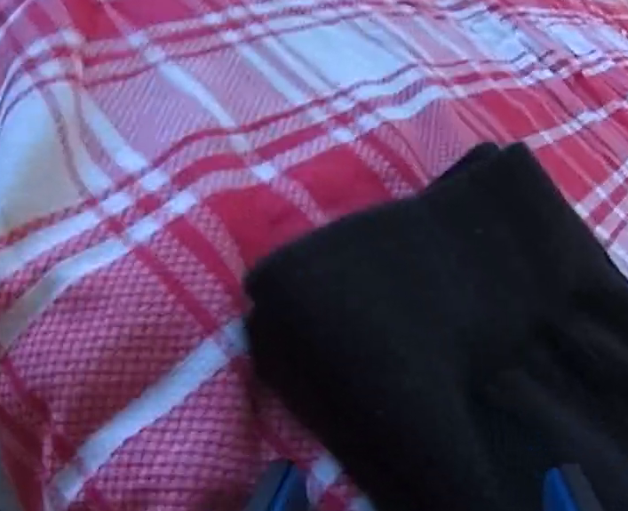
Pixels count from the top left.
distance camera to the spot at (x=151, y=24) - 20.6 cm
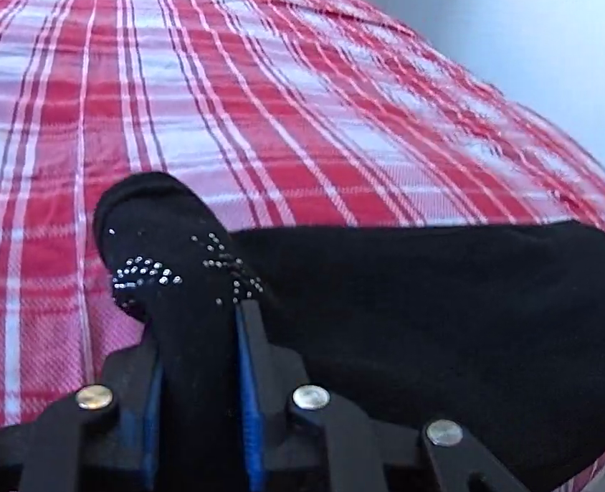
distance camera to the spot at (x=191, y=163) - 29.8 cm
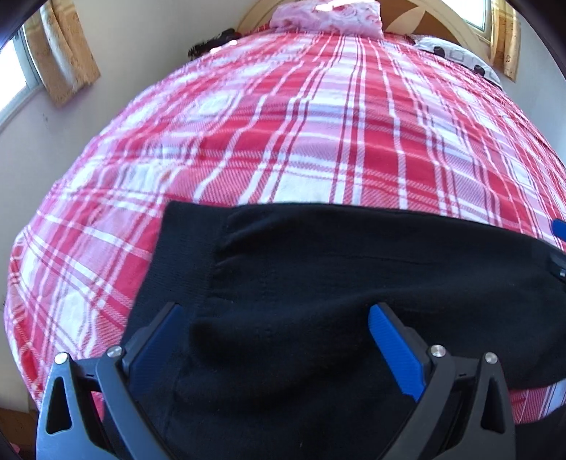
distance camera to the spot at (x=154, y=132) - 25.1 cm
